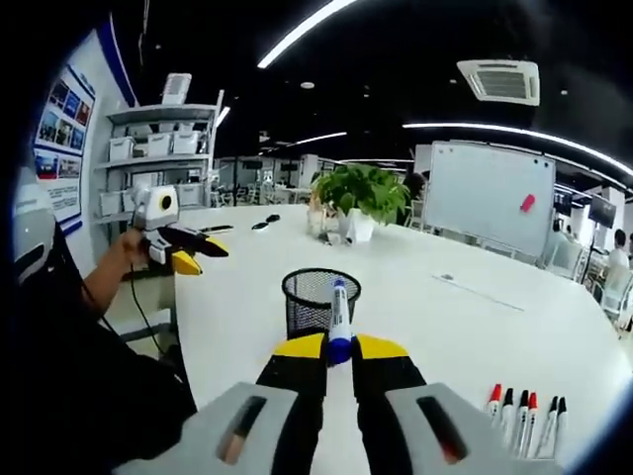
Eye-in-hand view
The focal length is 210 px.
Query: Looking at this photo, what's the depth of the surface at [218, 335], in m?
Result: 0.246
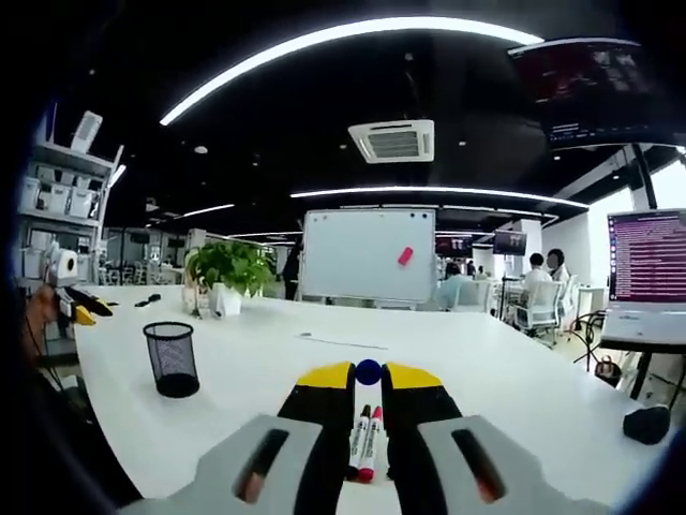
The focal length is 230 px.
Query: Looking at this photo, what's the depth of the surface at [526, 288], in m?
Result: 2.218
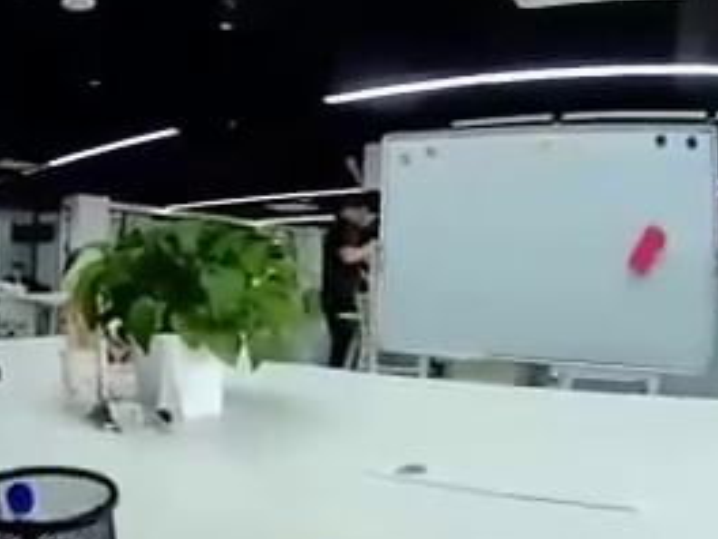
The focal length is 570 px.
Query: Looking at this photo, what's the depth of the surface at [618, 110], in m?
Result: 4.569
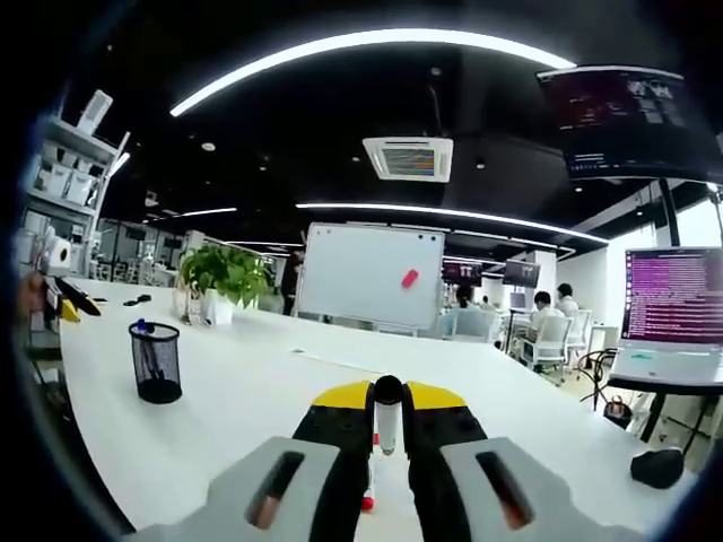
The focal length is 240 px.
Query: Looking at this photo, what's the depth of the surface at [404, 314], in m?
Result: 1.423
